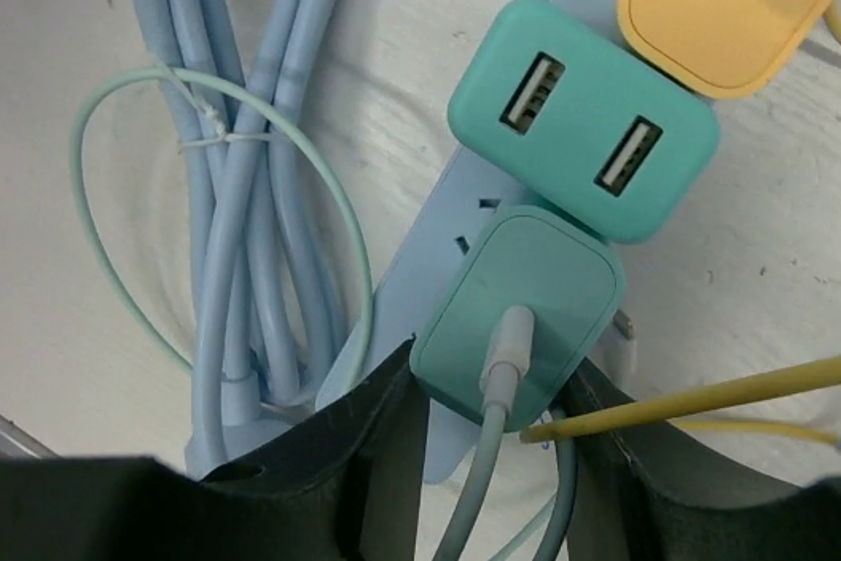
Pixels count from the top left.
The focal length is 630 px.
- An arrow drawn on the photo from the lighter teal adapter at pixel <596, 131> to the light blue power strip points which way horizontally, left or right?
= left
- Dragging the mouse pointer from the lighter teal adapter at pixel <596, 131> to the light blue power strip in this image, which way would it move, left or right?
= left
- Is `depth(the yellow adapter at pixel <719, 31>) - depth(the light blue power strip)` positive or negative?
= negative
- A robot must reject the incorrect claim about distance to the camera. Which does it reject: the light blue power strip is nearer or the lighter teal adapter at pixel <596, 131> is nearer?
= the light blue power strip is nearer
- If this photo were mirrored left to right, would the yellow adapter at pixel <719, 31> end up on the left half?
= yes
